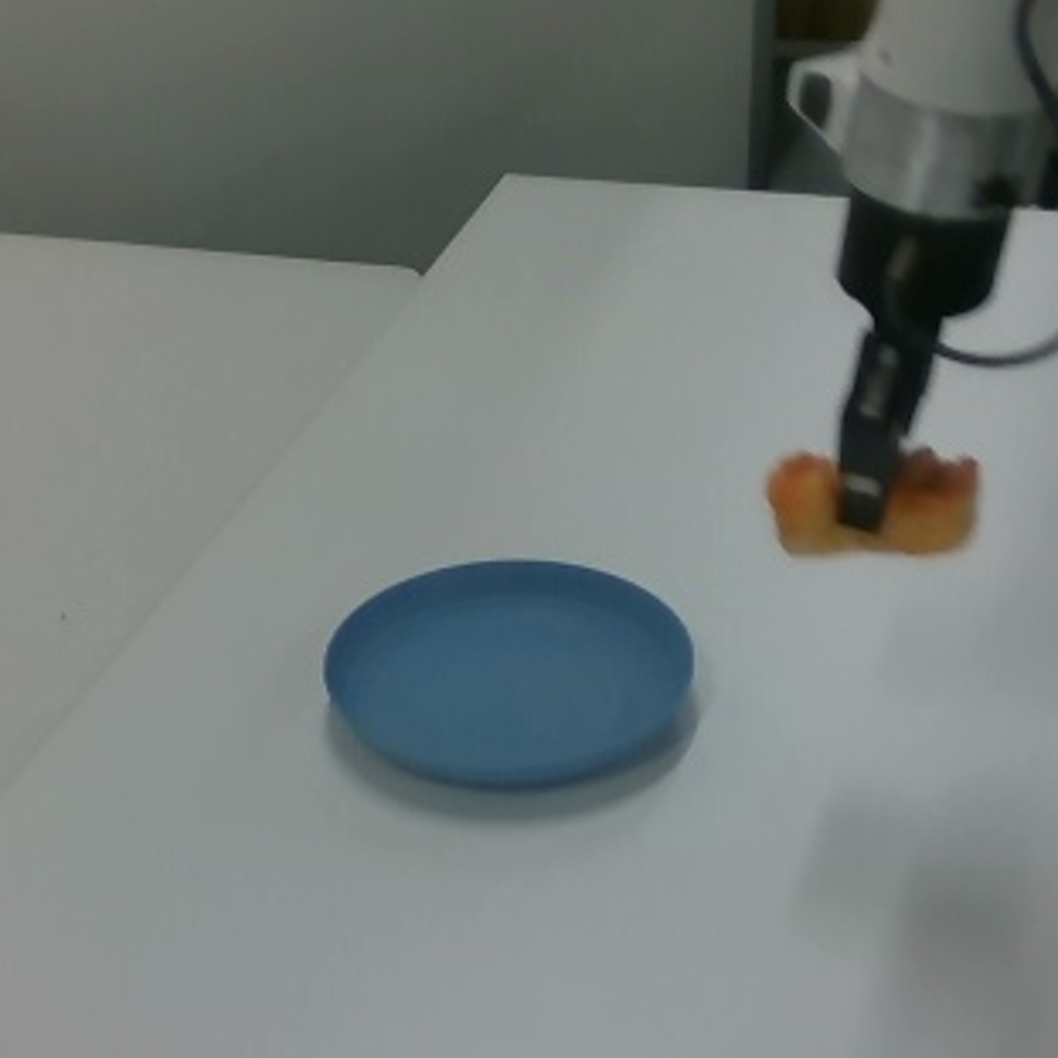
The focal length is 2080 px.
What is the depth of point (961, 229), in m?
0.935
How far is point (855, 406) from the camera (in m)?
0.964
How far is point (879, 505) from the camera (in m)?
1.045
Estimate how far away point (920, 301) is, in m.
0.947
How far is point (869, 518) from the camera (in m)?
1.044
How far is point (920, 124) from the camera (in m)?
0.889
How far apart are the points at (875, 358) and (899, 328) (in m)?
0.019
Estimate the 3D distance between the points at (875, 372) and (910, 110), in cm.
12.7
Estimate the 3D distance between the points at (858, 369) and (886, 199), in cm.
10.1
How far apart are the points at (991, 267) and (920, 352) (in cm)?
5.6
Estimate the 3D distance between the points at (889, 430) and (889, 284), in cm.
6.6
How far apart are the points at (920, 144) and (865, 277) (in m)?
0.074
